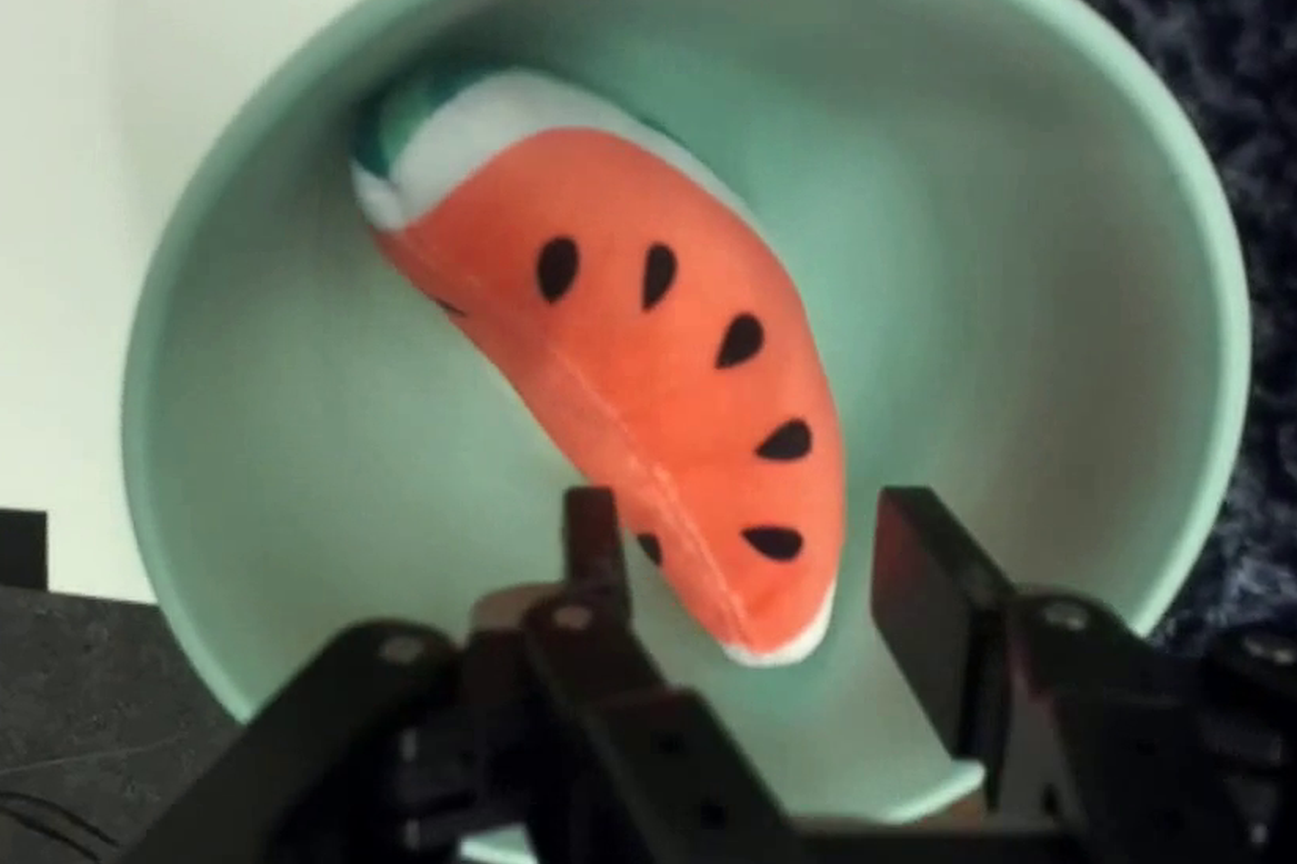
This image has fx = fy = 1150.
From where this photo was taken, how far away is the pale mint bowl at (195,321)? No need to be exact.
17 centimetres.
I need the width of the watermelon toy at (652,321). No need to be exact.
5 centimetres.
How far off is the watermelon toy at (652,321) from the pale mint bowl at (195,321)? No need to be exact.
7 centimetres.
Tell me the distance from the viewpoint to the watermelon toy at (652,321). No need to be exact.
19 centimetres.
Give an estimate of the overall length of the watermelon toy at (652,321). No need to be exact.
10 centimetres.
